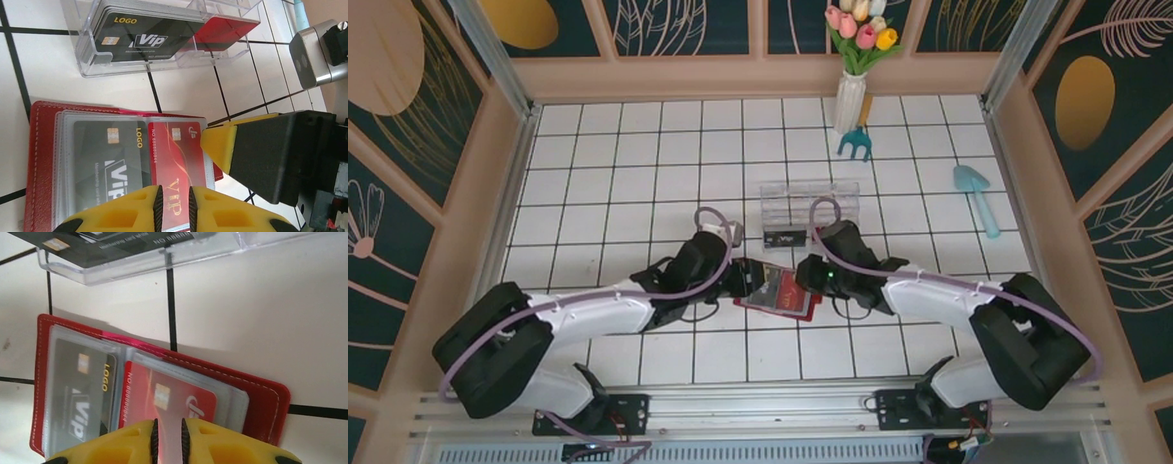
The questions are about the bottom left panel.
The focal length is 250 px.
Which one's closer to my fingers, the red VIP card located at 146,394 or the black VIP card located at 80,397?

The red VIP card.

